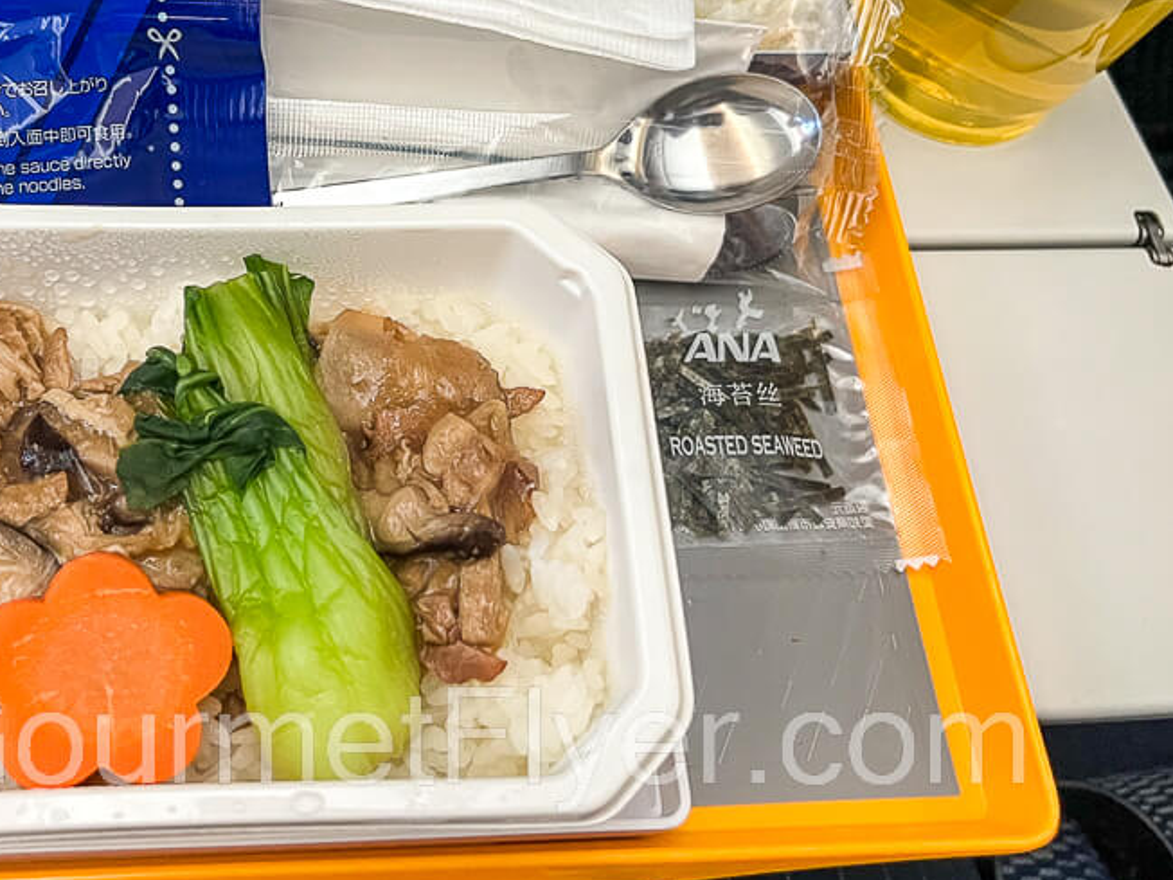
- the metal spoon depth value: 370 mm
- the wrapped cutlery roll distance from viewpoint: 367 mm
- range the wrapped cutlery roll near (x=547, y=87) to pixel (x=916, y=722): 135 mm
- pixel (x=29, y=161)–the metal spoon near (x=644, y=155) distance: 118 mm
